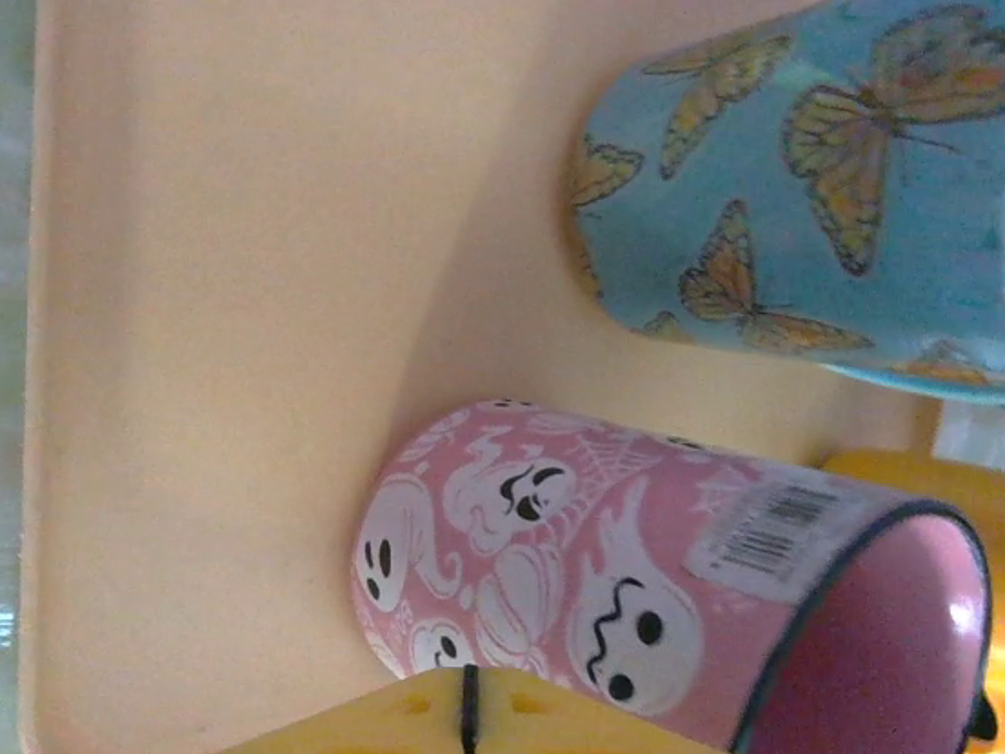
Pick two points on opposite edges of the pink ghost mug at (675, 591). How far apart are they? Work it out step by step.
Real span: about 13.7 cm
Opposite edges: (386, 468), (969, 716)
Span in the image = sqrt((969 - 386)^2 + (716 - 468)^2) = 634 px
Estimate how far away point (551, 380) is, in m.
0.22
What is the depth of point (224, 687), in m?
0.17
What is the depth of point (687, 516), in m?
0.12
